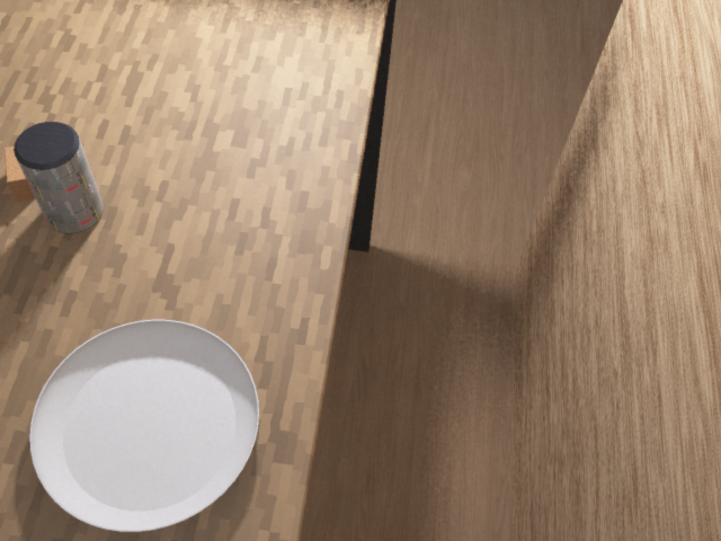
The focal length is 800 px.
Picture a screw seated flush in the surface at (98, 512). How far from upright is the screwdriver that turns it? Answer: Roughly 31 degrees.
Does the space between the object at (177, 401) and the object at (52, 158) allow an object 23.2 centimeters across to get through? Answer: No.
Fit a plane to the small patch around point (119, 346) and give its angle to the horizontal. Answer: Roughly 32 degrees.
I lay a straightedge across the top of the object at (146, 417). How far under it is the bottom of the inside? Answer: Roughly 2.3 centimeters.
